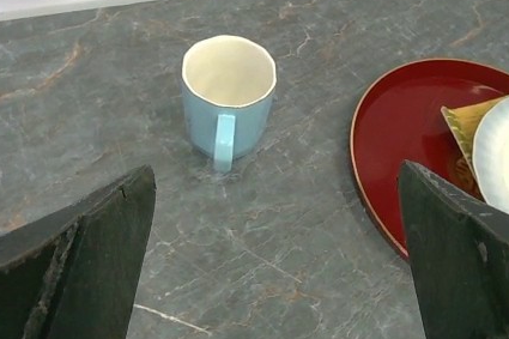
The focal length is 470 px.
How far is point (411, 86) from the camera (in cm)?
57.8
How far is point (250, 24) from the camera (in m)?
0.61
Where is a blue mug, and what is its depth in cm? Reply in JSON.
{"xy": [229, 71], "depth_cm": 44.5}
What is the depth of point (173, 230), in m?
0.43
